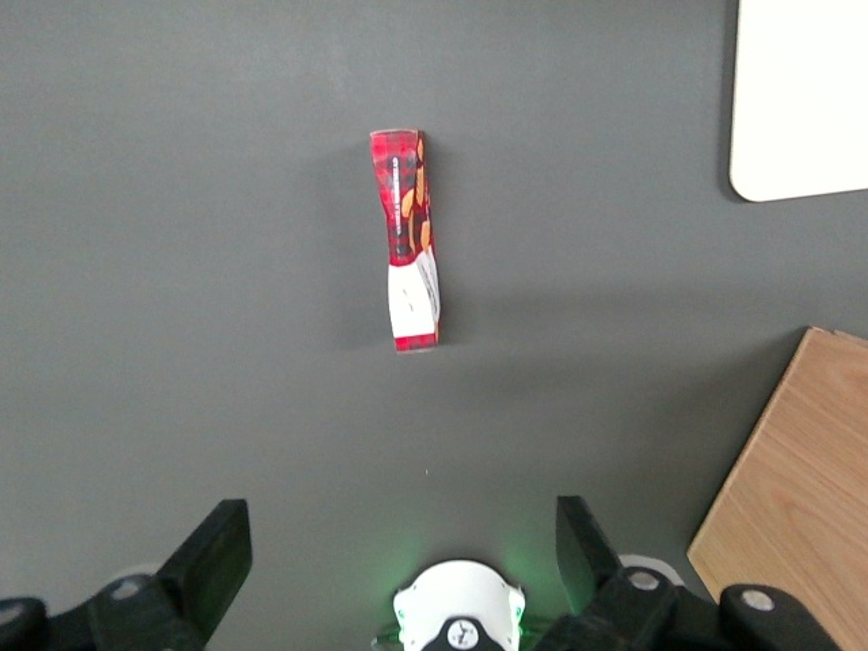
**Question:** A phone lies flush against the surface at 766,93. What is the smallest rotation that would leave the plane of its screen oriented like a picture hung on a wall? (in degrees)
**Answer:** 89 deg

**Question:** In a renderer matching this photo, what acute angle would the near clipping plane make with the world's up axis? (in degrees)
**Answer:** 72 deg

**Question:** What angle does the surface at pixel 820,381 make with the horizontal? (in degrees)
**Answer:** 88 deg

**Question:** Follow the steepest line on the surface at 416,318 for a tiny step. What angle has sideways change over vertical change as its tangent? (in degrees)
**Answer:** 88 deg

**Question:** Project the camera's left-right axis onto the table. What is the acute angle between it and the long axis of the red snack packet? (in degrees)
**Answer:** 85 deg

